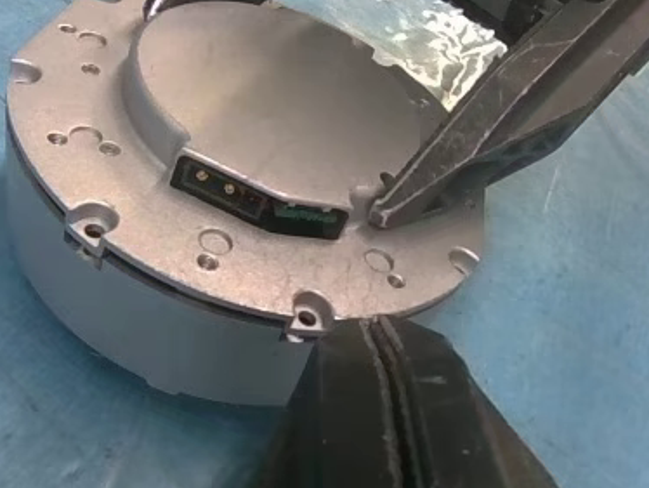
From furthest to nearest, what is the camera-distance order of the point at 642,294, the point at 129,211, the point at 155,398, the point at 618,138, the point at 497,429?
1. the point at 618,138
2. the point at 642,294
3. the point at 155,398
4. the point at 129,211
5. the point at 497,429

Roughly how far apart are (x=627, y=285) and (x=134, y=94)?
15.8 centimetres

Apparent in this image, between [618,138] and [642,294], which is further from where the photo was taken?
[618,138]

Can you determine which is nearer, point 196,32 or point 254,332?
point 254,332

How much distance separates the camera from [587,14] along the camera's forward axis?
0.122 meters

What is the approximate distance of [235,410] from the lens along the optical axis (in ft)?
0.421

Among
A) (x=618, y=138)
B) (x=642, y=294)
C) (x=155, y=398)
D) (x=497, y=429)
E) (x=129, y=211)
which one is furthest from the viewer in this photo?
(x=618, y=138)

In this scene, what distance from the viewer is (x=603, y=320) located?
0.627ft

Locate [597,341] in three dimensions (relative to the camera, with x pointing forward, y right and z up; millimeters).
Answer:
(185, 73, -26)

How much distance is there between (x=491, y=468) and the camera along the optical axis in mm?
64

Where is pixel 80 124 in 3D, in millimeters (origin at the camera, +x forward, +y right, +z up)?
(109, -39, 19)

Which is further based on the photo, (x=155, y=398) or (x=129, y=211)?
(x=155, y=398)

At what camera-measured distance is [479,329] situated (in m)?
0.169

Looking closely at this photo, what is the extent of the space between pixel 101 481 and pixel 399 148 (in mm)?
77

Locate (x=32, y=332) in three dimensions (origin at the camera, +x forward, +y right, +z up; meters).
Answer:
(0.123, -0.054, -0.016)

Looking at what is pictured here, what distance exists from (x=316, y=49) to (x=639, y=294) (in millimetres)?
130

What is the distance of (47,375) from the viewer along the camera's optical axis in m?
0.119

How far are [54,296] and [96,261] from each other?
1.9 centimetres

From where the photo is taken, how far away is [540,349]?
0.172 m

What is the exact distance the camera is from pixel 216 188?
0.348 ft

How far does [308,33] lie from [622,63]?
58 mm

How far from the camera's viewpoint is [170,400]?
125mm

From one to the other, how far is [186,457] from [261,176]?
5.2 cm
